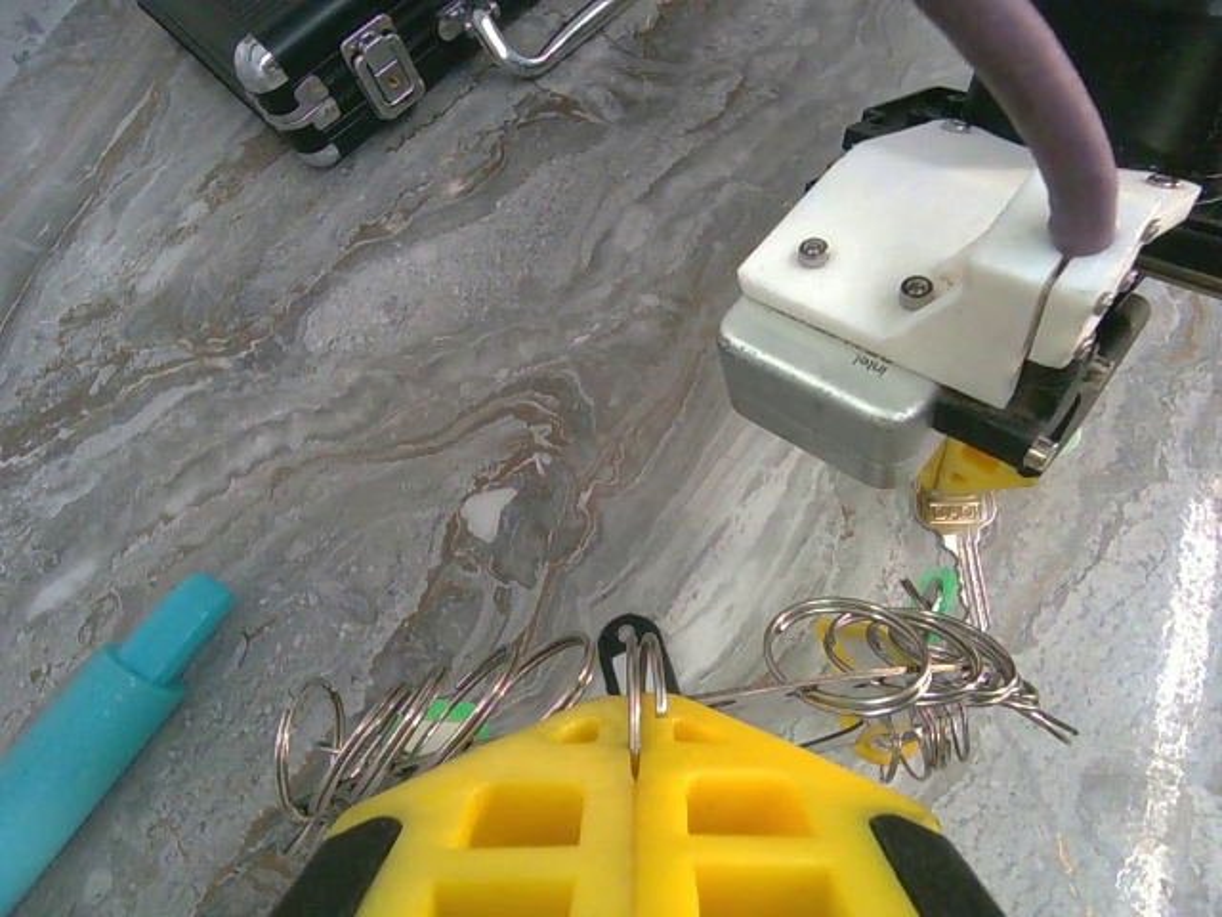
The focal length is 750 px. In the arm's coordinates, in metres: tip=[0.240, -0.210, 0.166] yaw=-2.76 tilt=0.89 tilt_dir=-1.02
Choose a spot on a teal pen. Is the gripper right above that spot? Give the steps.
Teal pen: pixel (105, 717)
Where the gripper would land: (733, 776)
Gap right in the picture: about -0.200 m
Gap up in the picture: about 0.017 m
Picture right, in the arm's axes = (cos(yaw), sin(yaw)) = (cos(-2.76), sin(-2.76)) = (-0.928, -0.372)
Picture up, in the arm's axes = (-sin(yaw), cos(yaw)) = (0.372, -0.928)
Move = gap right * picture right + gap up * picture up = -0.200 * (-0.928, -0.372) + 0.017 * (0.372, -0.928) = (0.192, 0.059) m
Target = tip + move = (0.240, -0.210) + (0.192, 0.059) = (0.432, -0.151) m
Length of the move = sqrt(0.192^2 + 0.059^2) = 0.201 m
Lined up (within 0.02 m)? 0.201 >= 0.02, so no
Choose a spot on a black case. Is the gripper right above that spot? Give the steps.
Black case: pixel (363, 58)
Where the gripper would land: (733, 776)
Gap right in the picture: about -0.138 m
Gap up in the picture: about 0.285 m
Picture right, in the arm's axes = (cos(yaw), sin(yaw)) = (cos(-2.76), sin(-2.76)) = (-0.928, -0.372)
Picture up, in the arm's axes = (-sin(yaw), cos(yaw)) = (0.372, -0.928)
Move = gap right * picture right + gap up * picture up = -0.138 * (-0.928, -0.372) + 0.285 * (0.372, -0.928) = (0.234, -0.213) m
Target = tip + move = (0.240, -0.210) + (0.234, -0.213) = (0.474, -0.423) m
Length of the move = sqrt(0.234^2 + (-0.213)^2) = 0.316 m
Lined up (within 0.02 m)? 0.316 >= 0.02, so no
